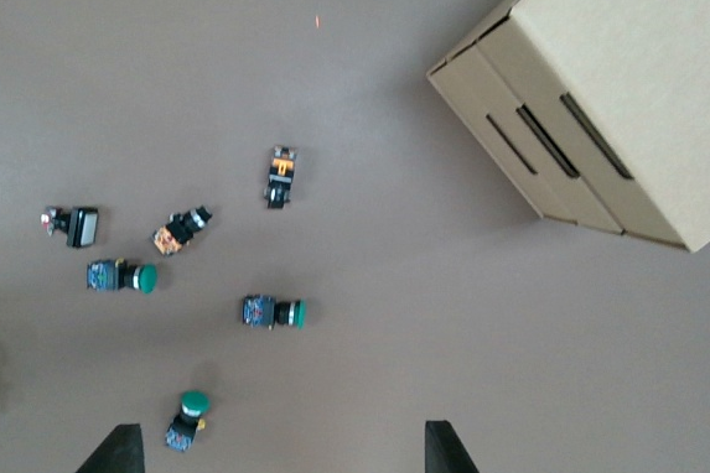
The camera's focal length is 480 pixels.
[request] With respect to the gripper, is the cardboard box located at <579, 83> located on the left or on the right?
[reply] Right
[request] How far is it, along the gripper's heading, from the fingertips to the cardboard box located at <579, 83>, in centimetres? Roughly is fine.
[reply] Approximately 21 centimetres
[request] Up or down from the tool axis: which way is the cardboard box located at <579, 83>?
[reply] Up
